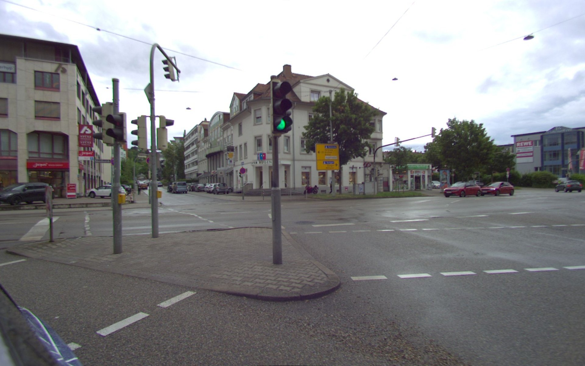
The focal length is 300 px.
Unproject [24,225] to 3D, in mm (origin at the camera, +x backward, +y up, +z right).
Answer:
(-11575, -1616, -10017)

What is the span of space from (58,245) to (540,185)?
74.0 meters

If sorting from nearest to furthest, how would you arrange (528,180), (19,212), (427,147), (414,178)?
(19,212)
(414,178)
(528,180)
(427,147)

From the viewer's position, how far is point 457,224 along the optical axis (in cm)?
1046

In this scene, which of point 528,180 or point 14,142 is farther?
point 528,180

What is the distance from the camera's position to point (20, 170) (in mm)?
30600

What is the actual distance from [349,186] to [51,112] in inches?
1393

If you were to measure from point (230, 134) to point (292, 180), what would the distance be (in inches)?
779

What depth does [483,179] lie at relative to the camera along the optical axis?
68549 millimetres

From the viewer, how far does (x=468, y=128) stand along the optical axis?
4101cm

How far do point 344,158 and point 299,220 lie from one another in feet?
64.1

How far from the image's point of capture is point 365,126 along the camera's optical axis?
3017 cm

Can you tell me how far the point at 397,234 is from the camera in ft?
27.6

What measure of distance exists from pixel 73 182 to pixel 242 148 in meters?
20.3

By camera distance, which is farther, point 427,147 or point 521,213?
point 427,147

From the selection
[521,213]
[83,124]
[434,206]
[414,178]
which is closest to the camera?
[521,213]

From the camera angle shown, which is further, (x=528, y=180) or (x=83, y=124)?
(x=528, y=180)

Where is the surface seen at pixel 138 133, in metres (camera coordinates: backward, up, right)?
(-7.71, 1.19, -3.79)

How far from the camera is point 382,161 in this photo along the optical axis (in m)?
44.3

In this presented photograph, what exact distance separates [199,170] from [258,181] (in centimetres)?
4527

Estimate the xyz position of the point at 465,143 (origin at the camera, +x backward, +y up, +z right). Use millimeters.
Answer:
(-40325, 4912, 23513)

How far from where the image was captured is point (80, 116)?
36.0 metres

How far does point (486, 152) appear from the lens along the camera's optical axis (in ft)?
128
